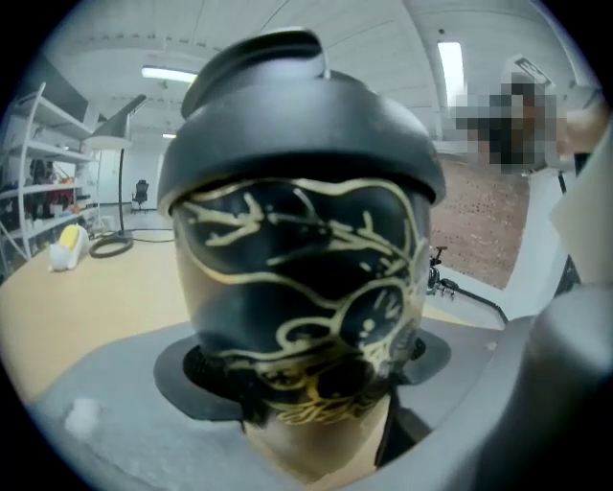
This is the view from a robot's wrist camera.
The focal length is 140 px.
**Question:** how far away is the spot at (259,216) from the camera in this shot
Measure in centimeters.
**Answer:** 10.2

**Question:** I need the actual distance from the spot at (304,241) to the spot at (261,298), not the on-screen one. Measure in centimeters.
**Answer:** 5.3

**Question:** The spot at (261,298) is how far from the camera, in centimeters?
**Answer:** 10.1

